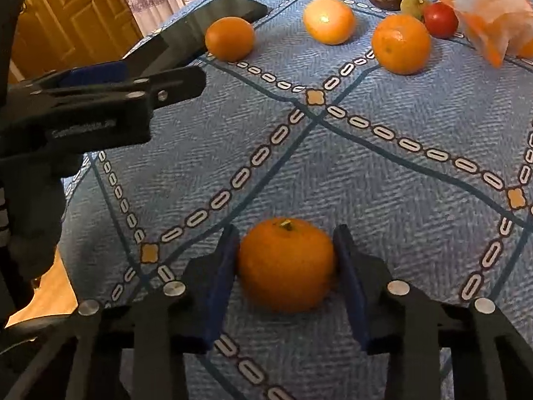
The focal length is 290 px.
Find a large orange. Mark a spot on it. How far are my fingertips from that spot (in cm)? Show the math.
Where the fingertips would meet: at (286, 240), depth ≈ 12.9 cm
Large orange: at (285, 255), depth ≈ 9.7 cm
Ahead = object depth − fingertip depth = 9.7 − 12.9 = -3.2 cm
Right of the fingertips ≈ 0.0 cm
Down from the fingertips ≈ -0.4 cm
Total distance = √(ahead² + right² + down²) = √((-3.2)² + 0.0² + (-0.4)²) = 3.2 cm
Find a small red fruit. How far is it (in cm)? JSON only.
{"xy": [442, 22], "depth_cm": 17.8}
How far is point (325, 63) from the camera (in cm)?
19.5
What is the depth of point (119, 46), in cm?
153.0
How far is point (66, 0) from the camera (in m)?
1.161
